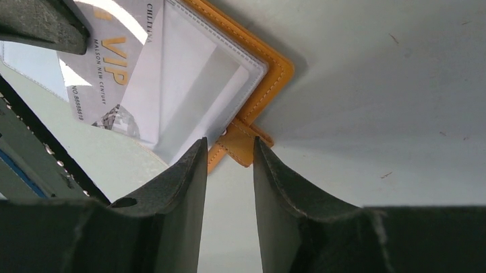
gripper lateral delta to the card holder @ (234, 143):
0.3 cm right
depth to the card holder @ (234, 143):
15.1 cm
